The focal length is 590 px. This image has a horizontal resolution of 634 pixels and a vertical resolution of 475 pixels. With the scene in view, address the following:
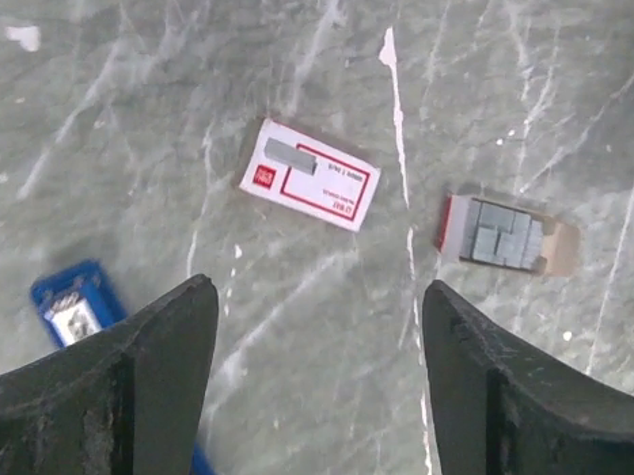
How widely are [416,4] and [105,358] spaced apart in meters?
0.287

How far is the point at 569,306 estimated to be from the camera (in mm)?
393

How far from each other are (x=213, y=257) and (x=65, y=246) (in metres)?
0.068

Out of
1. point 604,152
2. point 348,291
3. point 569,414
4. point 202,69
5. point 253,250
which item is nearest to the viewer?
point 569,414

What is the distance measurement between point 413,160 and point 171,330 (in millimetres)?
246

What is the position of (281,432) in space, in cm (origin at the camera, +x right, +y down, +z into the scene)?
(-1.9, 10.6, 32.5)

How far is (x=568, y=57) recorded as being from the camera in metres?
0.366

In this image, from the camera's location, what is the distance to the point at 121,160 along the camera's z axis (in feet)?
0.903

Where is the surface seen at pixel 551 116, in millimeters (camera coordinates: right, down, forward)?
(151, -78, 367)

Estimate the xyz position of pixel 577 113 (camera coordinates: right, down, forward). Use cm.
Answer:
(17.1, -8.2, 37.4)

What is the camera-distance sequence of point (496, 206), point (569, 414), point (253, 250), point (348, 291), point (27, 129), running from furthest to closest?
1. point (496, 206)
2. point (348, 291)
3. point (253, 250)
4. point (27, 129)
5. point (569, 414)

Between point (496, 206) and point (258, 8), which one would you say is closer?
point (258, 8)

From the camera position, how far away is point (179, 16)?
0.276 metres

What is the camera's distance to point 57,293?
248 mm

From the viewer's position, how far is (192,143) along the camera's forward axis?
28.6cm

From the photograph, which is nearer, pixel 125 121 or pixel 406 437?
pixel 125 121

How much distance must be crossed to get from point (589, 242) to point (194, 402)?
1.125 feet

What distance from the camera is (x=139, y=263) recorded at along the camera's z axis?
0.934ft

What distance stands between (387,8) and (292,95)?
74 millimetres

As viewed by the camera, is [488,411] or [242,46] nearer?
[488,411]

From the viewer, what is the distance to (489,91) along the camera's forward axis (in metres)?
0.346

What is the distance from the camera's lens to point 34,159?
26.2cm

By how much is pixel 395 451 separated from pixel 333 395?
59 mm
